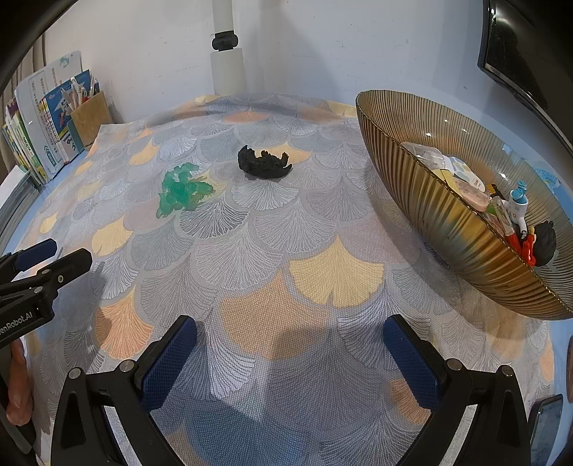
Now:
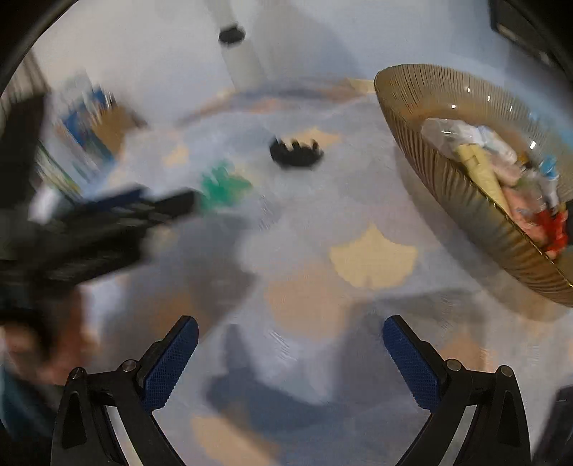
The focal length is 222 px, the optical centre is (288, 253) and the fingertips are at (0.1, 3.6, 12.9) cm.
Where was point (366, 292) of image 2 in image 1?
[328, 308]
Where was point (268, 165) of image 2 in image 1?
[233, 172]
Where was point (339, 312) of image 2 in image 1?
[297, 327]
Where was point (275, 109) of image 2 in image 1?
[249, 120]
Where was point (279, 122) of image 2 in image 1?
[252, 132]
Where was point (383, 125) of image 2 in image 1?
[356, 147]
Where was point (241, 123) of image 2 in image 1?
[213, 128]
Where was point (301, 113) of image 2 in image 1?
[274, 127]
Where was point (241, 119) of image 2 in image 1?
[214, 124]
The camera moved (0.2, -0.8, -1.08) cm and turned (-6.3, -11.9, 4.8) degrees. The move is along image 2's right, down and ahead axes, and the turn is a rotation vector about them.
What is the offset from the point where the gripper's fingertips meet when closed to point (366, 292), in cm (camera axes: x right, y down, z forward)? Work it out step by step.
In image 1: (328, 308)
Lens distortion: too large to triangulate
Estimated depth ≈ 12.0 cm
Right of the camera ≈ 4.4 cm
Down from the camera ≈ 2.2 cm
Offset = (right, down, depth) - fingertips = (4.4, 2.2, 12.0) - (0.1, 3.6, 12.9) = (4.3, -1.4, -0.9) cm
Between the fingers? maybe
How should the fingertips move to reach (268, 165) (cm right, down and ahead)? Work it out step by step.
In image 1: (233, 172)
Lens distortion: too large to triangulate
Estimated depth ≈ 19.7 cm
Right of the camera ≈ -2.0 cm
Down from the camera ≈ -8.3 cm
Offset = (right, down, depth) - fingertips = (-2.0, -8.3, 19.7) - (0.1, 3.6, 12.9) = (-2.1, -11.9, 6.8) cm
Between the fingers? no
